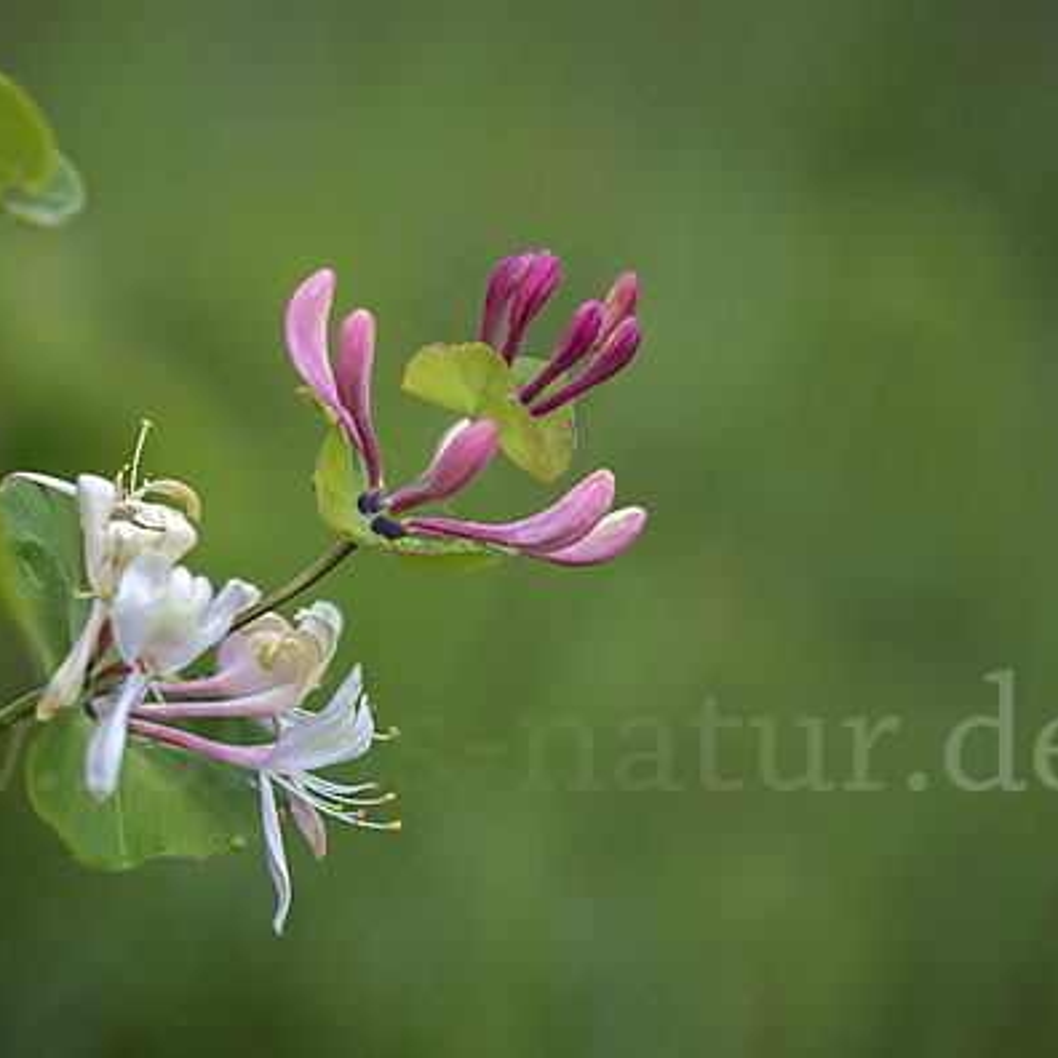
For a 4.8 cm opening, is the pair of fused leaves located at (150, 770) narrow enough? yep
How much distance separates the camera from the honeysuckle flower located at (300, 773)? 37.3 cm
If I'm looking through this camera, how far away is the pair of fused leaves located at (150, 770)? 36.6 cm
